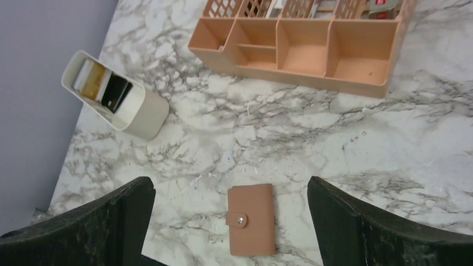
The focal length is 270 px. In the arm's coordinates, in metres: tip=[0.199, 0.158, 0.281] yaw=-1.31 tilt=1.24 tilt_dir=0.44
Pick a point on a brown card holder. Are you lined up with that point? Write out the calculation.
Brown card holder: at (250, 223)
Spot straight below the gripper: (323, 215)
Offset right in the picture ≈ -0.105 m
Offset up in the picture ≈ -0.009 m
Picture right, in the arm's axes = (cos(yaw), sin(yaw)) = (cos(-1.31), sin(-1.31)) = (0.258, -0.966)
Picture up, in the arm's axes = (-sin(yaw), cos(yaw)) = (0.966, 0.258)
Move = offset right * picture right + offset up * picture up = -0.105 * (0.258, -0.966) + (-0.009) * (0.966, 0.258) = (-0.036, 0.099) m
Target = tip + move = (0.199, 0.158) + (-0.036, 0.099) = (0.163, 0.257) m
Length of the move = sqrt((-0.036)^2 + 0.099^2) = 0.105 m
Lined up (within 0.02 m)? 0.105 >= 0.02, so no
